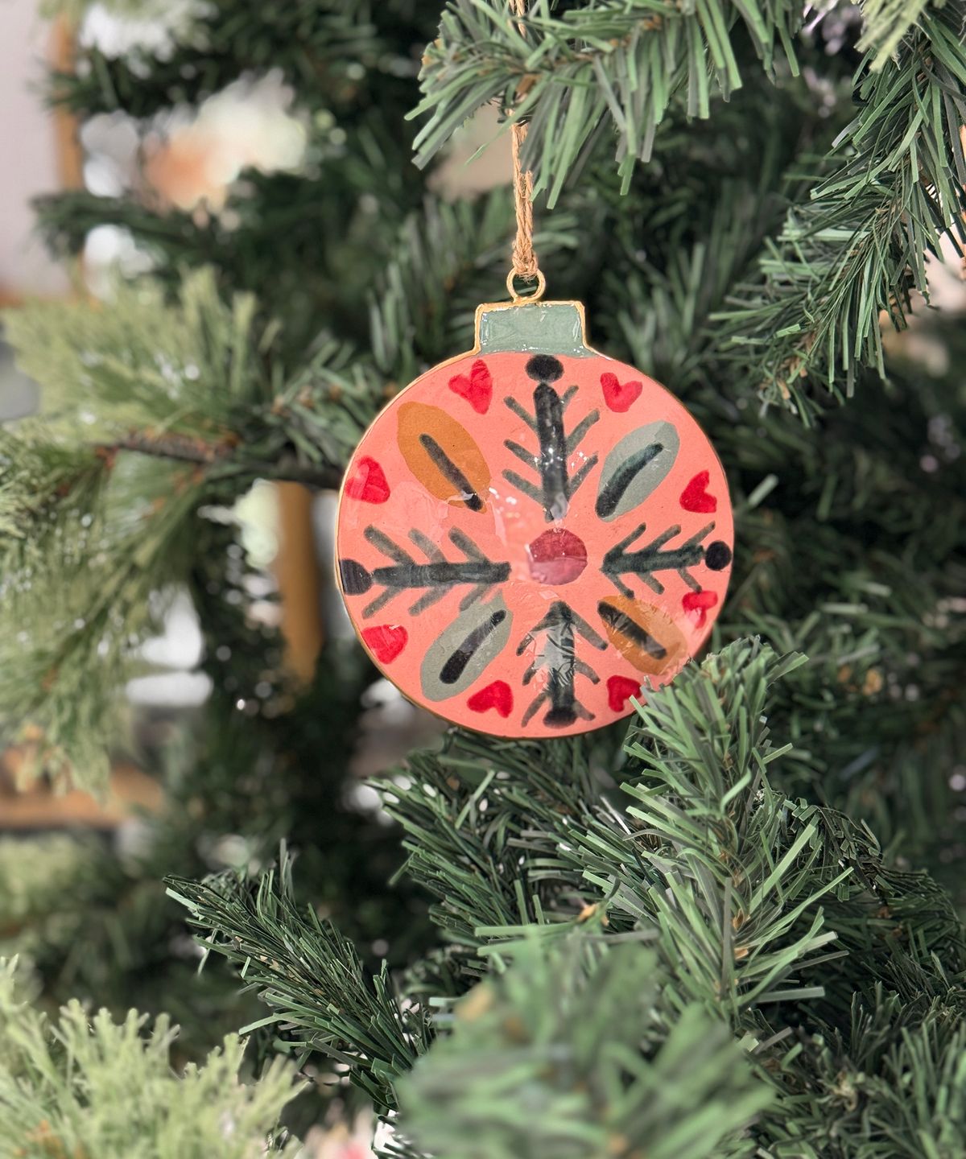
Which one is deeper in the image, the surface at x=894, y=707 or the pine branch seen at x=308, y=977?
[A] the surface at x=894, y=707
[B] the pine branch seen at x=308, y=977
A
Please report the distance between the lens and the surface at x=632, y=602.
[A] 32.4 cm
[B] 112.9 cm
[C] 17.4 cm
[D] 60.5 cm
A
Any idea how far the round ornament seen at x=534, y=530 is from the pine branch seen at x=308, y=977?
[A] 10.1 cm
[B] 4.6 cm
A
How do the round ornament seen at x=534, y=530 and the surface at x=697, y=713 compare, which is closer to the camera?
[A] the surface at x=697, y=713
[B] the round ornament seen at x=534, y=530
A
